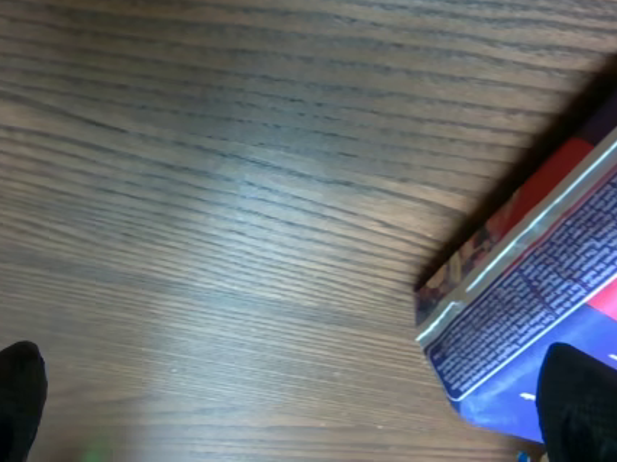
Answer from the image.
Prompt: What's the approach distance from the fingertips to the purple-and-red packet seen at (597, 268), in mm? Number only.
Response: 35

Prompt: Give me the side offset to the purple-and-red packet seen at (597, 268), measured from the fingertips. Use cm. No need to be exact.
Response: 9 right

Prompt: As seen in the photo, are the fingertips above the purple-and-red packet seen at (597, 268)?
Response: no

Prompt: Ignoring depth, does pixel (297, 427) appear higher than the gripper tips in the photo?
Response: no

